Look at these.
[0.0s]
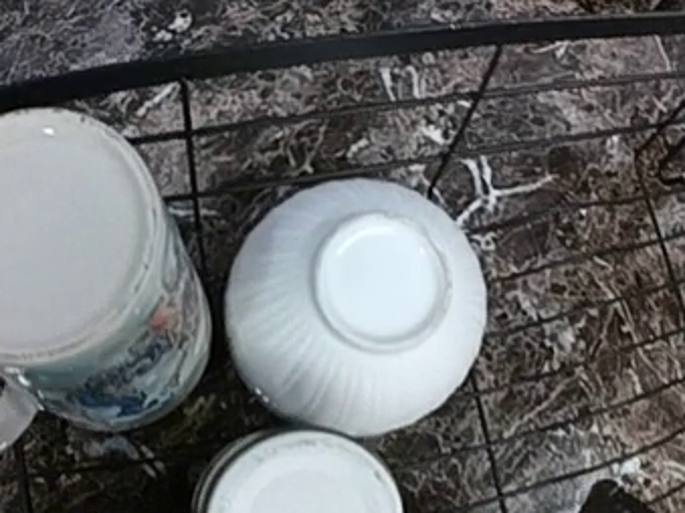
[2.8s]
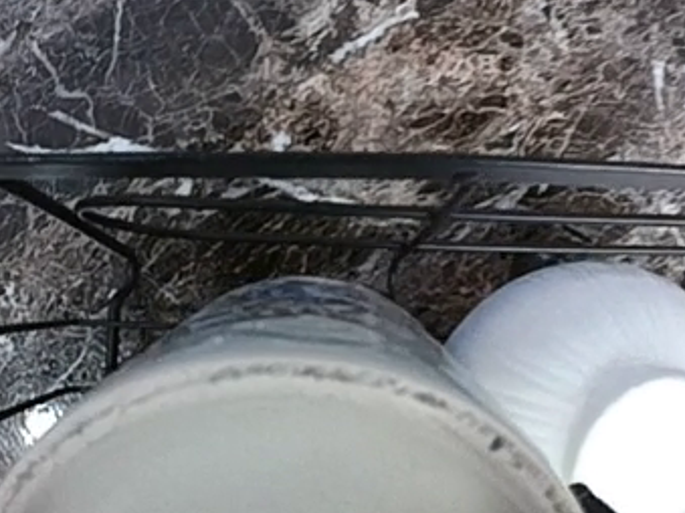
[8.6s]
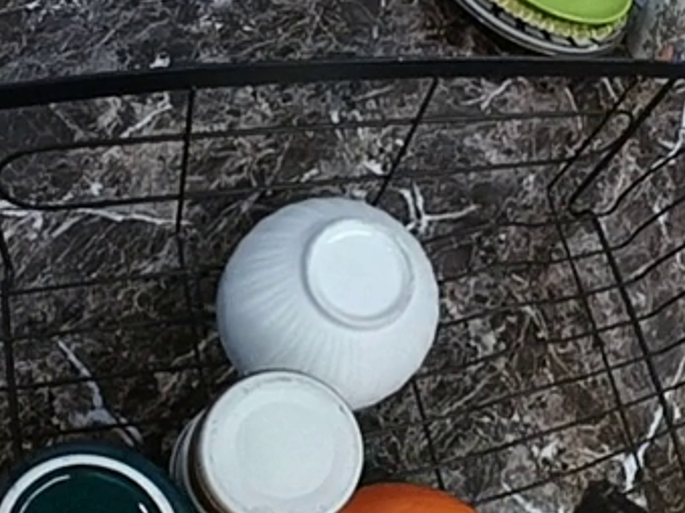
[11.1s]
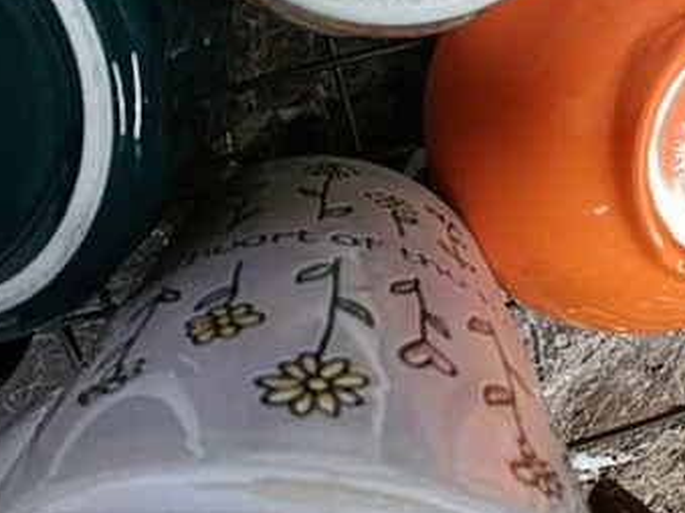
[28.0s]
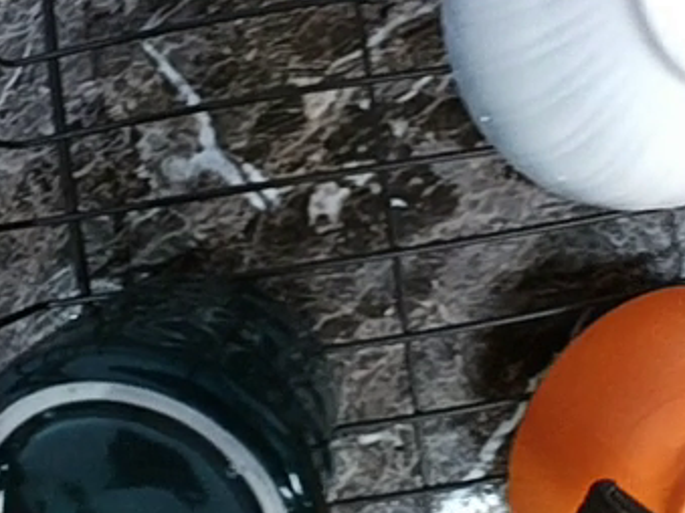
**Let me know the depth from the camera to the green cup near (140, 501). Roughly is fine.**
about 5 inches

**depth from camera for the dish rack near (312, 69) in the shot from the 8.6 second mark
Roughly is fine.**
about 11 inches

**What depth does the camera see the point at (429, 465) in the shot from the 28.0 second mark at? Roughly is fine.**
about 9 inches

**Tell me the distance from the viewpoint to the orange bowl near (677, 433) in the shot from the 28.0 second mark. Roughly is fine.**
about 6 inches

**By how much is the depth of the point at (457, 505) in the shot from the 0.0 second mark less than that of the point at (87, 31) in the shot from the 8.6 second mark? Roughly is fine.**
5 inches

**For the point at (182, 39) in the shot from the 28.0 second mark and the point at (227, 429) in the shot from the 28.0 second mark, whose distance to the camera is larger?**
the point at (182, 39) in the shot from the 28.0 second mark

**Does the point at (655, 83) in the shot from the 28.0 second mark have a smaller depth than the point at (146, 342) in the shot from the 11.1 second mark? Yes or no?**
no

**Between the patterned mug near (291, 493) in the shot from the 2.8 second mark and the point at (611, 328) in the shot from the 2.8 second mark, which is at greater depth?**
the point at (611, 328) in the shot from the 2.8 second mark

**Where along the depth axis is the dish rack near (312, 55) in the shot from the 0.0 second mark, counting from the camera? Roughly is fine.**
about 9 inches

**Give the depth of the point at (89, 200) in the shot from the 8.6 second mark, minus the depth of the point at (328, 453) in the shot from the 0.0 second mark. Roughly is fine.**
7 inches

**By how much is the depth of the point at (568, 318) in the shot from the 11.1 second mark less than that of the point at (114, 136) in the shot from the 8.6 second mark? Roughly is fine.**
10 inches

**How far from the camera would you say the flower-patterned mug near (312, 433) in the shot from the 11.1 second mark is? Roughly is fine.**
about 3 inches

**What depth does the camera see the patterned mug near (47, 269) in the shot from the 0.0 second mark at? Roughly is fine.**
about 7 inches

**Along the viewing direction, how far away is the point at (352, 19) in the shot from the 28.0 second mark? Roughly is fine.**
about 9 inches

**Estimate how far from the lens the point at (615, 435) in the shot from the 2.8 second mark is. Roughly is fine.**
about 7 inches

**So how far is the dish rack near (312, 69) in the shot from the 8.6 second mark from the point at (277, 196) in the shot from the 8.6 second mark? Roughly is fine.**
about 6 inches

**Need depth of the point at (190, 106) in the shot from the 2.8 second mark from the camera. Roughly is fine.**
about 11 inches

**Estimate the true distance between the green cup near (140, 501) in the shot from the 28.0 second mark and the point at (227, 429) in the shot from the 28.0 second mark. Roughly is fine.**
about 1 inch

